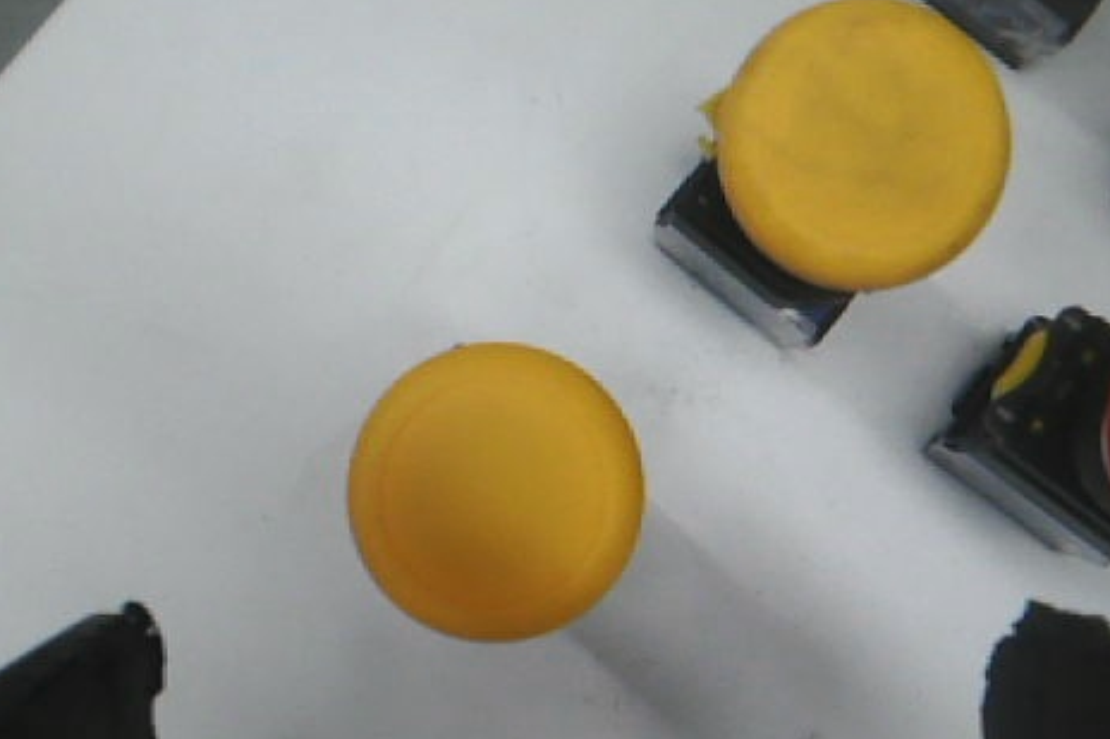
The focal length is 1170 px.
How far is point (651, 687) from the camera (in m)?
0.222
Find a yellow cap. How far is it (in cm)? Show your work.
Pixel: (496, 469)
Opposite edges: (350, 492), (644, 492)
Apparent span = 644 - 350 = 294 px
Real span ~ 3.7 cm
Distance = focal length * real span / apparent span = 1170 * 3.7 / 294 = 14.7 cm
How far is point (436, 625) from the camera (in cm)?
14.8
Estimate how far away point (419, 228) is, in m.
0.223
